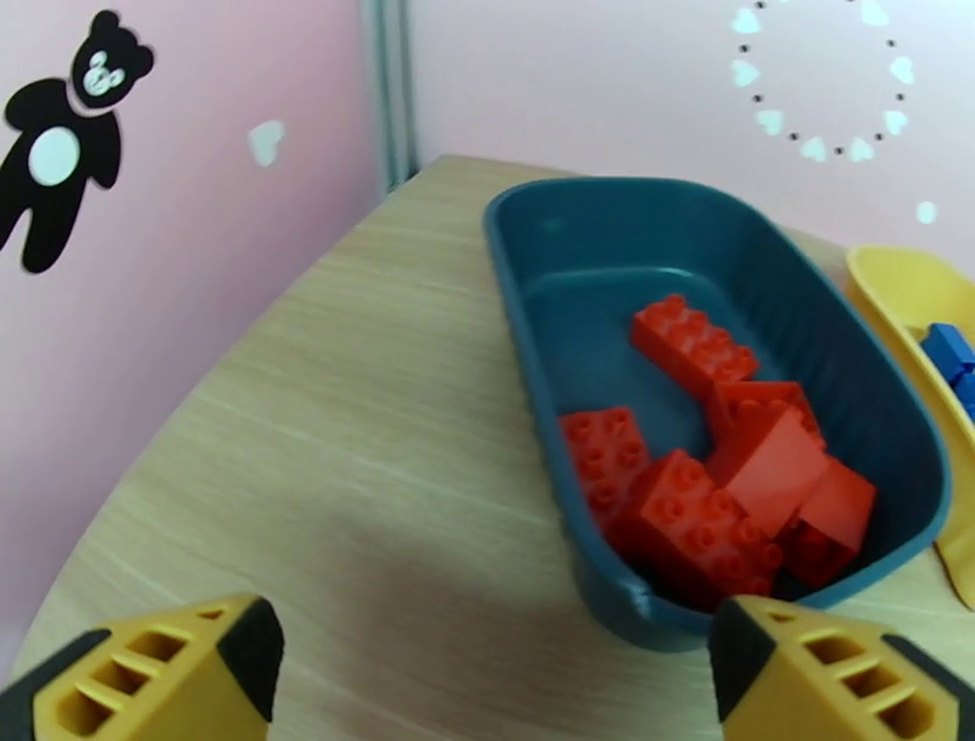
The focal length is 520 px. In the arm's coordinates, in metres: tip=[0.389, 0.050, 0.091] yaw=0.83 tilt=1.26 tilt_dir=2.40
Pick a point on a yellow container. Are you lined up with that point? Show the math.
Yellow container: at (902, 289)
Going straight down, the gripper lands at: (499, 698)
Error right in the picture ≈ 0.289 m
Error up in the picture ≈ 0.199 m
Picture right, in the arm's axes = (cos(yaw), sin(yaw)) = (cos(0.83), sin(0.83)) = (0.675, 0.738)
Picture up, in the arm's axes = (-sin(yaw), cos(yaw)) = (-0.738, 0.675)
Move = error right × picture right + error up × picture up = 0.289 × (0.675, 0.738) + 0.199 × (-0.738, 0.675) = (0.048, 0.348) m
Goal = tip + move = (0.389, 0.050) + (0.048, 0.348) = (0.437, 0.398) m
Length of the move = √(0.048² + 0.348²) = 0.351 m
Lined up (within 0.02 m)? 0.351 ≥ 0.02, so no
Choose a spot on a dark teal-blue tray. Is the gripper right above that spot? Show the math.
Dark teal-blue tray: at (586, 250)
Going straight down, the gripper lands at: (499, 698)
Error right in the picture ≈ 0.056 m
Error up in the picture ≈ 0.235 m
Picture right, in the arm's axes = (cos(yaw), sin(yaw)) = (cos(0.83), sin(0.83)) = (0.675, 0.738)
Picture up, in the arm's axes = (-sin(yaw), cos(yaw)) = (-0.738, 0.675)
Move = error right × picture right + error up × picture up = 0.056 × (0.675, 0.738) + 0.235 × (-0.738, 0.675) = (-0.136, 0.200) m
Goal = tip + move = (0.389, 0.050) + (-0.136, 0.200) = (0.253, 0.250) m
Length of the move = √((-0.136)² + 0.200²) = 0.242 m
Lined up (within 0.02 m)? 0.242 ≥ 0.02, so no
